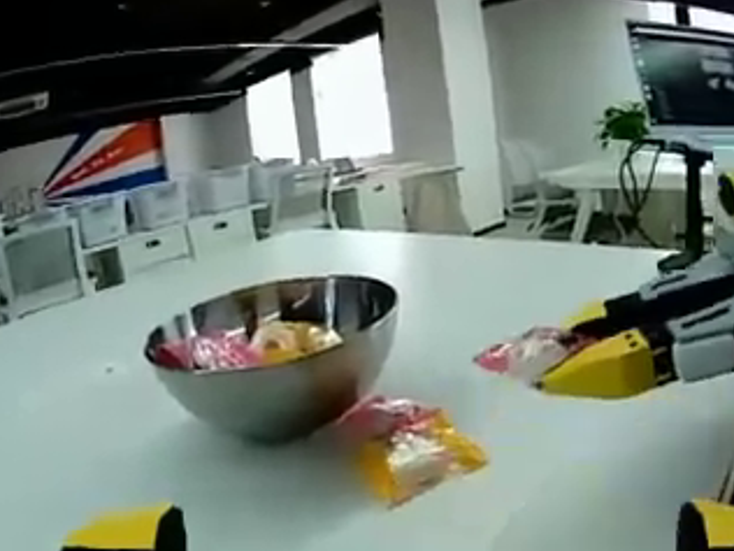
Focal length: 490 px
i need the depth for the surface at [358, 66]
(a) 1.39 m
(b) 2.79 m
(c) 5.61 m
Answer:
(c)
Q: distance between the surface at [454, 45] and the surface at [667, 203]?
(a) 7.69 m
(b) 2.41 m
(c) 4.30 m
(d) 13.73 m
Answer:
(b)
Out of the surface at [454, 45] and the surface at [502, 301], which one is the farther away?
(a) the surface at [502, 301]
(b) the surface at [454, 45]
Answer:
(b)
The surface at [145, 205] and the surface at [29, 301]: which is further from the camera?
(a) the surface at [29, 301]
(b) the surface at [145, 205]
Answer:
(b)
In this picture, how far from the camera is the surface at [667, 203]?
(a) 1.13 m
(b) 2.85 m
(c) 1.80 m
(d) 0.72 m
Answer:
(b)
